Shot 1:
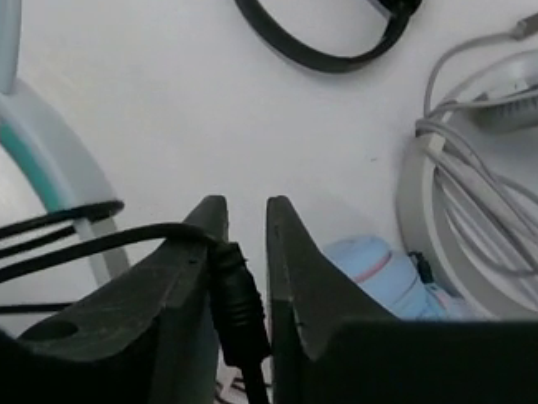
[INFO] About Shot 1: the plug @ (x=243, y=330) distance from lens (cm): 11.9
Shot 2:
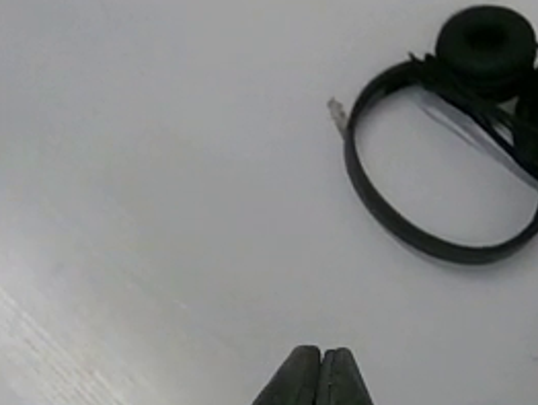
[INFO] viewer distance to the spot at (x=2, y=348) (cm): 46.7
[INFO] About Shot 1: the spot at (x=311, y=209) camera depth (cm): 44.9
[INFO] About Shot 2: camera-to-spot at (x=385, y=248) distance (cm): 51.4
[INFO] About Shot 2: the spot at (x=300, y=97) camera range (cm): 55.6
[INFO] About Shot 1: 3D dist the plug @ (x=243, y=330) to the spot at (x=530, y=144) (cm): 47.4
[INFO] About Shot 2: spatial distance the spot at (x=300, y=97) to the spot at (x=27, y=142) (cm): 17.8
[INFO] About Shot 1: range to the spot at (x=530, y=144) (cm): 53.3
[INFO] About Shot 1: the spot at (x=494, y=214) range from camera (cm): 48.7
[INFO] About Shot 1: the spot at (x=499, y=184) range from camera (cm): 51.2
